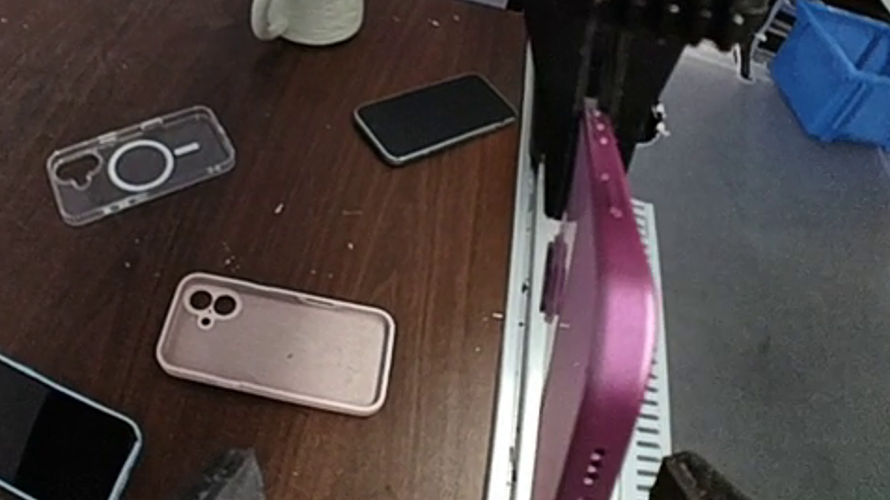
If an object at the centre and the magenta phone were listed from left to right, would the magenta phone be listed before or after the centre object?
after
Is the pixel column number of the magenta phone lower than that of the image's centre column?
no
